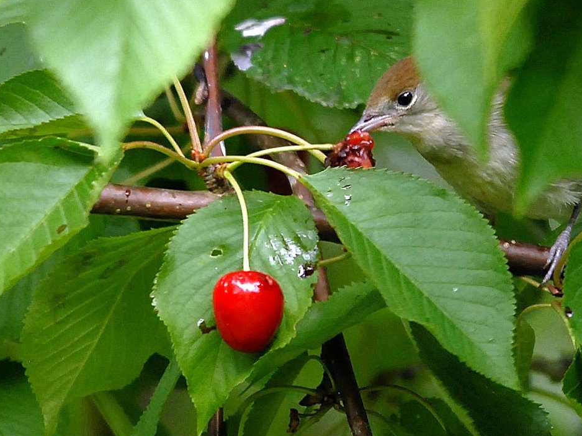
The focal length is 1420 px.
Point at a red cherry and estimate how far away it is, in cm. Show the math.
Position in the image: (247, 309)
Endpoints: (246, 270), (249, 352)
Size in the image = √((249 - 246)² + (352 - 270)²) = 82 px
Physical size ≈ 2.5 cm
Depth = focal length × physical size / size in the image = 1420 × 2.5 / 82 = 43.3 cm
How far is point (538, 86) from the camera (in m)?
0.308
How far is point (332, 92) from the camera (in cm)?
61.1
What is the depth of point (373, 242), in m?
0.430
